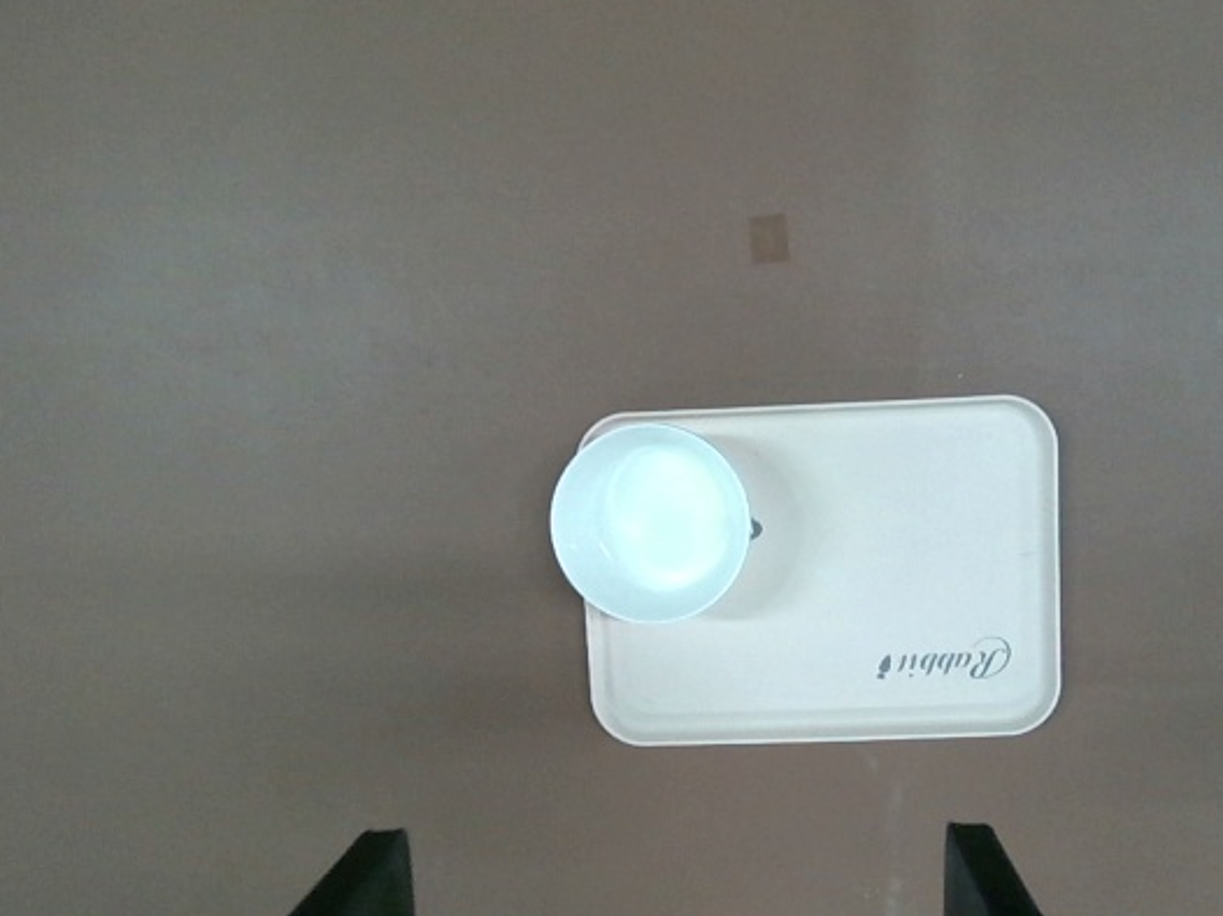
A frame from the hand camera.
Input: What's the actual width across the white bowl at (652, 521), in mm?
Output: Something like 120 mm.
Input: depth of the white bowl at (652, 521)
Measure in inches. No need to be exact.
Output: Close to 23 in.
